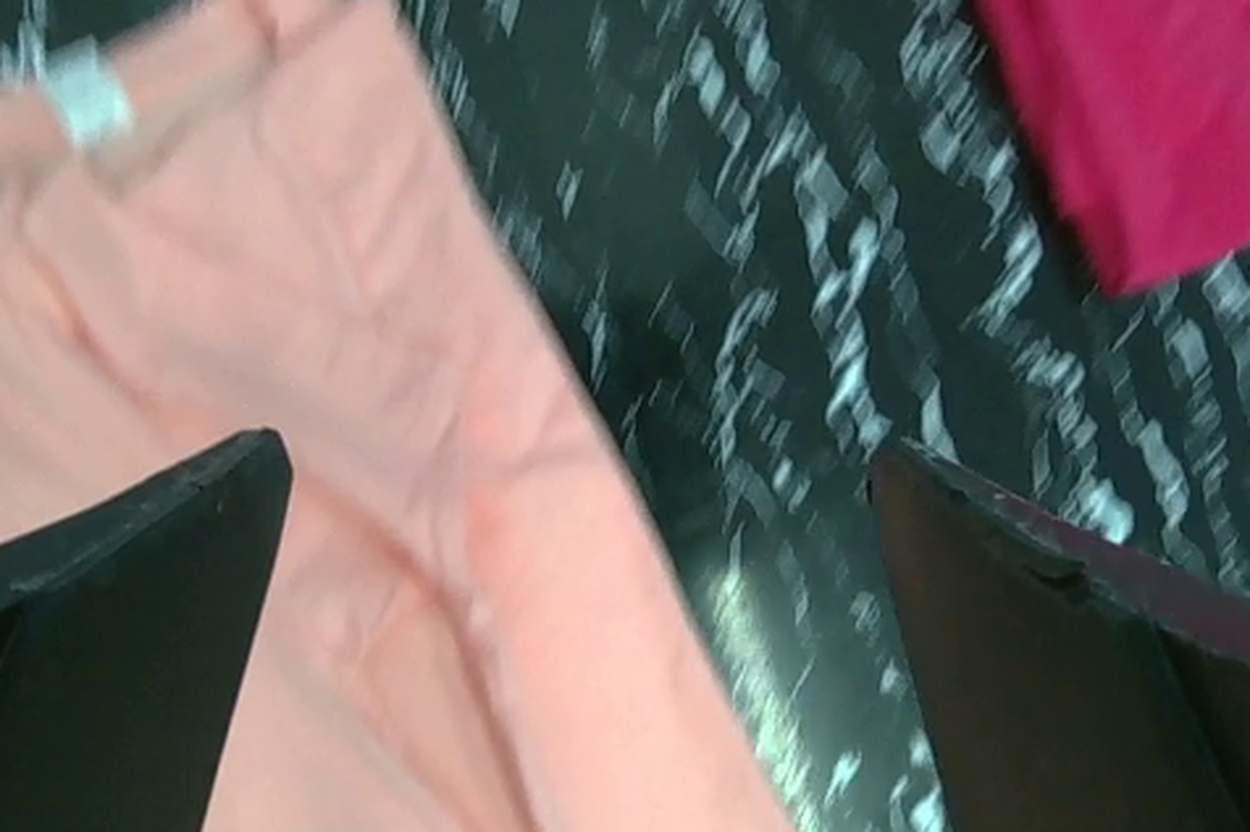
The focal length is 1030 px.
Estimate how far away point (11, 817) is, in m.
0.080
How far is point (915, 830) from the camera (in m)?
0.446
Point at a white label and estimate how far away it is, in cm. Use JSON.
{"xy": [87, 93], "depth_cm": 39.3}
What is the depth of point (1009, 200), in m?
0.557
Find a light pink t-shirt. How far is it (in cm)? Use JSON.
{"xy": [489, 754], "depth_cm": 38.8}
